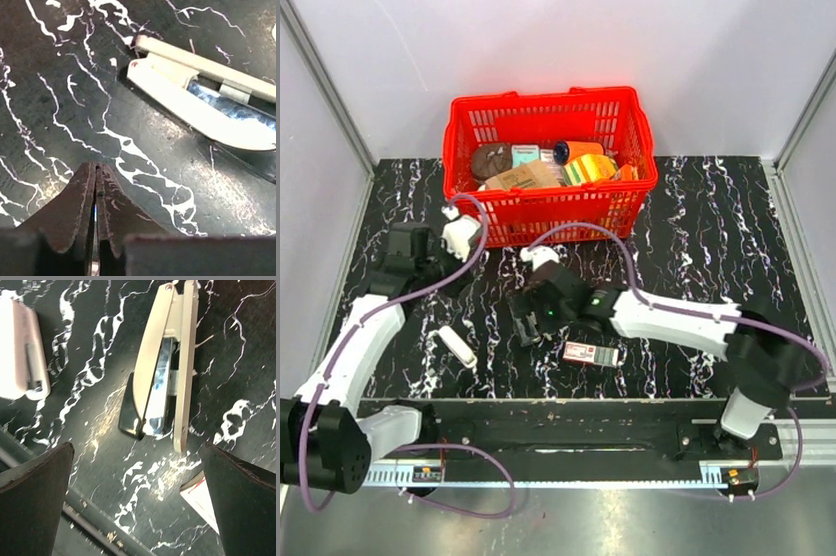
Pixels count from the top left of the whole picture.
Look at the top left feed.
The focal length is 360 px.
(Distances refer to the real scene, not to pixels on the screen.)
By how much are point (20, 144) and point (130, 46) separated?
0.119 meters

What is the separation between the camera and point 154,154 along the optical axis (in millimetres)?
294

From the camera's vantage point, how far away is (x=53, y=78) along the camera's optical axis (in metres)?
0.282

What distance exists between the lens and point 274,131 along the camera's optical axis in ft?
0.982

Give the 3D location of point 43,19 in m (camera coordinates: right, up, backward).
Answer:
(-0.076, 0.096, -0.280)

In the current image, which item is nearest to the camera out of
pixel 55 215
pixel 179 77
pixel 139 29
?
pixel 55 215

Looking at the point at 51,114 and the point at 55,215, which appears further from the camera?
the point at 51,114

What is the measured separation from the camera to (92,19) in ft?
0.934

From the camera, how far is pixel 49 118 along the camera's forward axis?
0.928ft

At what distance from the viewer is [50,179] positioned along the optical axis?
28.4cm

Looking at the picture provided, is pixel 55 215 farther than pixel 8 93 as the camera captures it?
No

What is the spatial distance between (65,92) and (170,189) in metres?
0.116

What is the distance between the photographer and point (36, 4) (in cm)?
27.9

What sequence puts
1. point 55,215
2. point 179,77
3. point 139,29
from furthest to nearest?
point 139,29 > point 179,77 > point 55,215

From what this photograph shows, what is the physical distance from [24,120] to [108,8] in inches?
4.46

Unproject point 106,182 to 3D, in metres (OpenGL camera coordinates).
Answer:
(-0.011, -0.015, -0.119)

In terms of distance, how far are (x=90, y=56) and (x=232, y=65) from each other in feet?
0.378

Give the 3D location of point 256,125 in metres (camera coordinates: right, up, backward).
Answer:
(0.093, 0.010, -0.296)

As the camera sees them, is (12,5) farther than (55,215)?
Yes

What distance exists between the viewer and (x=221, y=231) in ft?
0.992

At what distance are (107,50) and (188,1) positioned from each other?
0.077 m

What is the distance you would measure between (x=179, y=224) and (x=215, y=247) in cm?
27.1

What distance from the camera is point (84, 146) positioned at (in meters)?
0.287
